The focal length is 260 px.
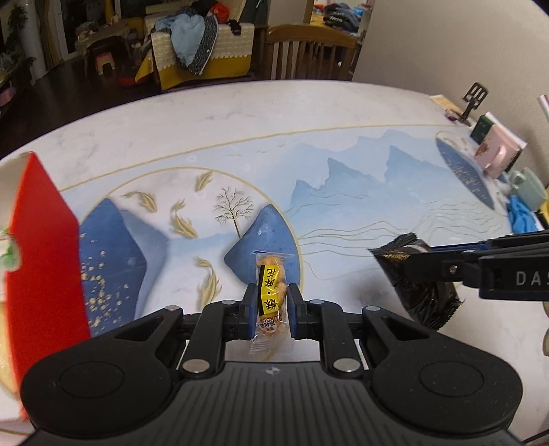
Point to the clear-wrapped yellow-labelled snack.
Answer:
[270, 298]

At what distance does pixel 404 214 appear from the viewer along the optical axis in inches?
11.62

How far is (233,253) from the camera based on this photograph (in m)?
0.239

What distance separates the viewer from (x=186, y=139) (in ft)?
1.071

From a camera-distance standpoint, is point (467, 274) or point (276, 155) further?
point (276, 155)

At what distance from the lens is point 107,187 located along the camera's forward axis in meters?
0.265

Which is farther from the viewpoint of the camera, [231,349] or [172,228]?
[172,228]

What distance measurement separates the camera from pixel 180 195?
10.62 inches

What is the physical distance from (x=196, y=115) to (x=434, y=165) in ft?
1.338

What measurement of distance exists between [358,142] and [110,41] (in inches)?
126.92

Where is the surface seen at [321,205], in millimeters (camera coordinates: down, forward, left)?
(-28, 285, -56)

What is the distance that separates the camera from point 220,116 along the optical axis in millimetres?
364

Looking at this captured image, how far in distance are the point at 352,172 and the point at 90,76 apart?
3277 mm

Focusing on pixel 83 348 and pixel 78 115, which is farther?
pixel 78 115

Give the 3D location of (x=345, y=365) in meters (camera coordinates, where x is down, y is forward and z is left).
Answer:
(0.036, 0.061, -0.020)

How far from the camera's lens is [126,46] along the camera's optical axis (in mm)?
2064

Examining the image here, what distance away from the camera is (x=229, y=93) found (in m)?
0.412

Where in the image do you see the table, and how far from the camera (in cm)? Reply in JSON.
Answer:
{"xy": [240, 113], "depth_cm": 37.3}

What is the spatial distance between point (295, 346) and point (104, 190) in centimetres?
27.2
